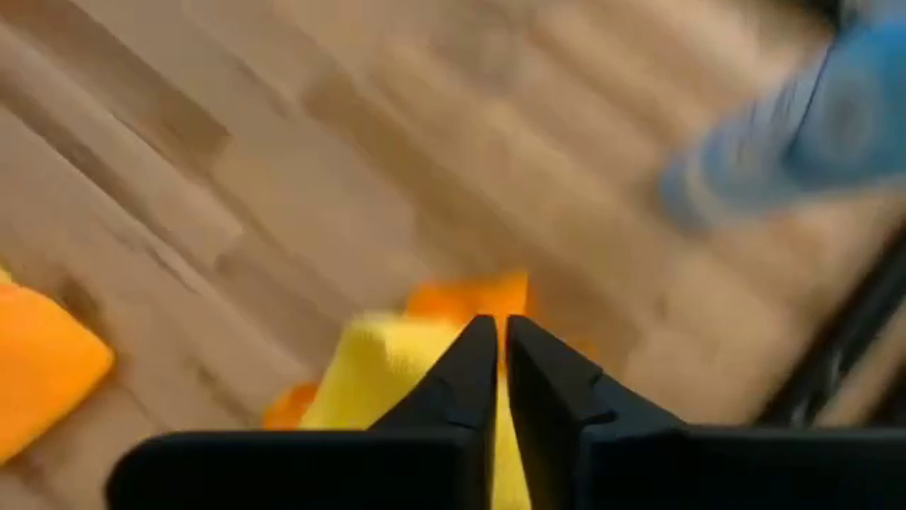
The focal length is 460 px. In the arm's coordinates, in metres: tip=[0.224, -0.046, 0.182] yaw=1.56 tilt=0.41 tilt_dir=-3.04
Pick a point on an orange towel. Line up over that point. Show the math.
Orange towel: pixel (54, 356)
Going straight down, the gripper lands at: (492, 300)
Error right in the picture ≈ -0.272 m
Error up in the picture ≈ -0.034 m
Picture right, in the arm's axes = (cos(yaw), sin(yaw)) = (cos(1.56), sin(1.56)) = (0.011, 1.000)
Picture up, in the arm's axes = (-sin(yaw), cos(yaw)) = (-1.000, 0.011)
Move = error right · picture right + error up · picture up = -0.272 · (0.011, 1.000) + (-0.034) · (-1.000, 0.011) = (0.031, -0.272) m
New position = tip + move = (0.224, -0.046) + (0.031, -0.272) = (0.255, -0.318) m
Length of the move = √(0.031² + (-0.272)²) = 0.274 m
Already lined up (within 0.02 m)? 0.274 ≥ 0.02, so no
